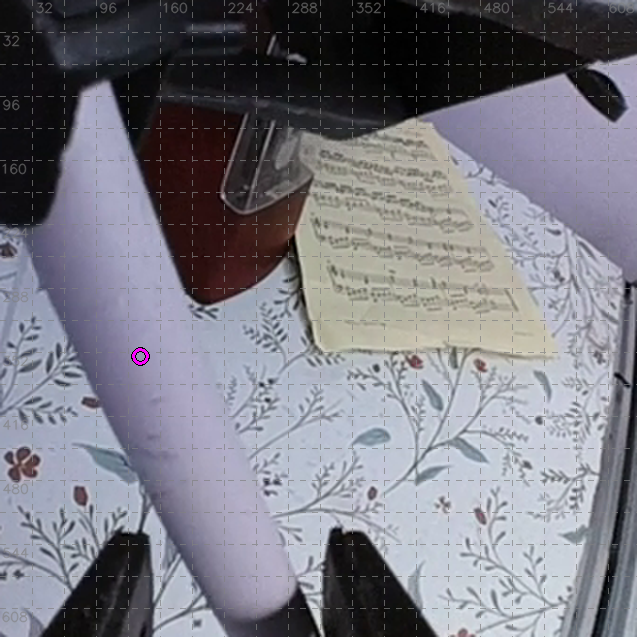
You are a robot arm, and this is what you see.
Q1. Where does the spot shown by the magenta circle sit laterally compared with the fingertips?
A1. Left: 1.0 cm.

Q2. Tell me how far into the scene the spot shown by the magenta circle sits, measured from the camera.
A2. 6.4 cm.

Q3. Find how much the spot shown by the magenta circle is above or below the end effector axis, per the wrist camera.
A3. Up: 4.9 cm.

